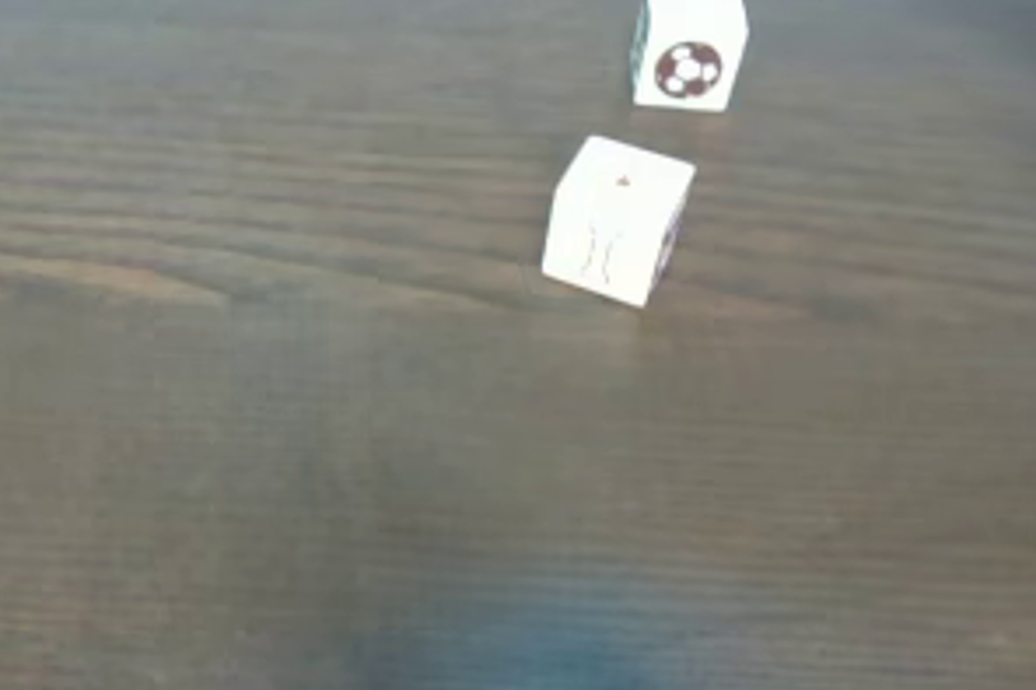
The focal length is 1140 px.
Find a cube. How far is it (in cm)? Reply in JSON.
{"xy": [624, 190], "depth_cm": 29.7}
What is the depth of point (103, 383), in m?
0.290
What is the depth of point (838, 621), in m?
0.252
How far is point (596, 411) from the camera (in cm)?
28.9
